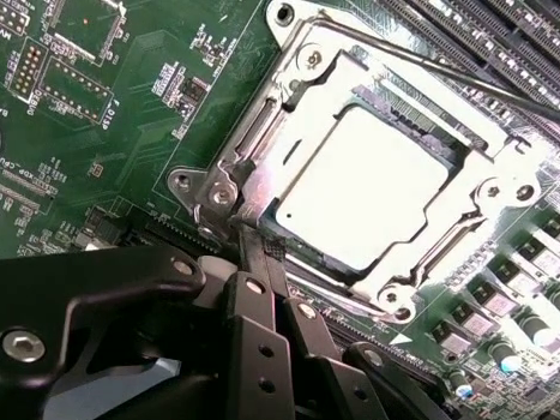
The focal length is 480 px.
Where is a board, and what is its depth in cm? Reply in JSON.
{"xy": [133, 105], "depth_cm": 14.2}
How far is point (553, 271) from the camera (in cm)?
15.8
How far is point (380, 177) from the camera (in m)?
0.142
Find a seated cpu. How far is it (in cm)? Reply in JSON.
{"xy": [362, 189], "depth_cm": 14.4}
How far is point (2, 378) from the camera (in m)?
0.065
